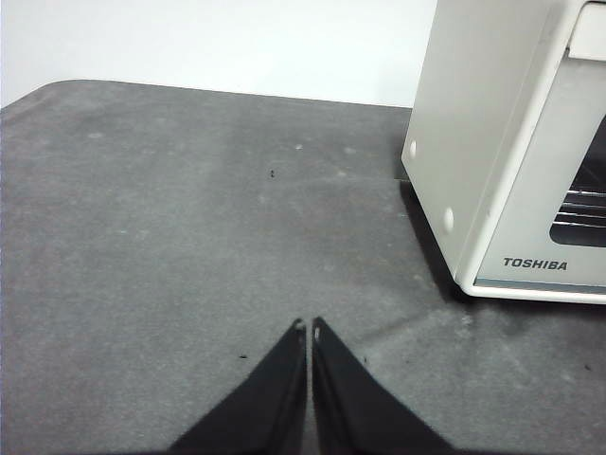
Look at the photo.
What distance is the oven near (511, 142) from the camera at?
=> 226 mm
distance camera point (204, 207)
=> 382 mm
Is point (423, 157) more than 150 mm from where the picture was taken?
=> Yes
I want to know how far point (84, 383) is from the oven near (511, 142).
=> 257 mm
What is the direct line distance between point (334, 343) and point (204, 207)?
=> 300 mm
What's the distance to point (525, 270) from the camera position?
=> 270 mm
